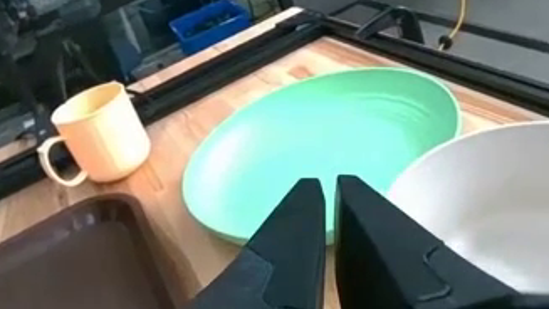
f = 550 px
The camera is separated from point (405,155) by 46.5 cm.
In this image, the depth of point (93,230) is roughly 54.4 cm.
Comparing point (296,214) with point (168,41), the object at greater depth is point (168,41).
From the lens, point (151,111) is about 72.7 cm away.
